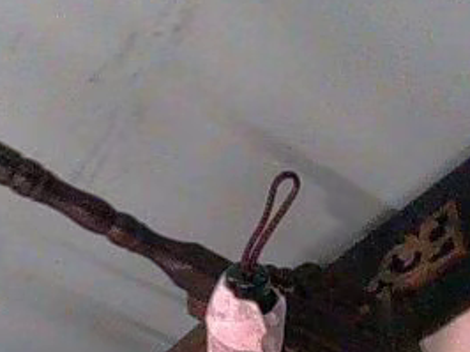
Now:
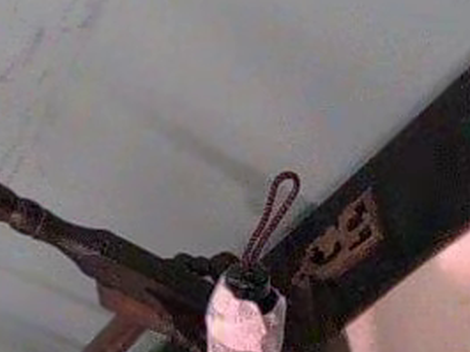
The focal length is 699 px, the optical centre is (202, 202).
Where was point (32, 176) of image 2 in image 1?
[117, 170]
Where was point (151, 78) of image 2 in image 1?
[238, 82]
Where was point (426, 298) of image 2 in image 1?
out of view
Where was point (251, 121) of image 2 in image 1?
[336, 126]
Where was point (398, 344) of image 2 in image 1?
out of view
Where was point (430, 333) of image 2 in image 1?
out of view
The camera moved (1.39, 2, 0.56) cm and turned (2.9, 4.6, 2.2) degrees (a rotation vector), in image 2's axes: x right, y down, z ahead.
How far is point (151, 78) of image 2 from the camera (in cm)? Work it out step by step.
In image 1: (238, 82)
Lens distortion: small
Corrected for the turn = (238, 82) rotated by (-2.9, -4.6, -2.2) degrees = (178, 118)
Shift in y = 118 - 78 = 40 px
Pixels from centre = 118 - 202 = -84 px
Depth = (focal length * move down - pixels from centre * move ahead) / shift = (699 * 2 - (-84) * 0.56) / 40 = (1398 - (-47.04)) / 40 = 1445.04 / 40 = 36.1 cm
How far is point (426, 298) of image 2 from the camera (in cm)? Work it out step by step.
In image 1: out of view, so can't triangulate
Depth by eye ~ 29.6 cm
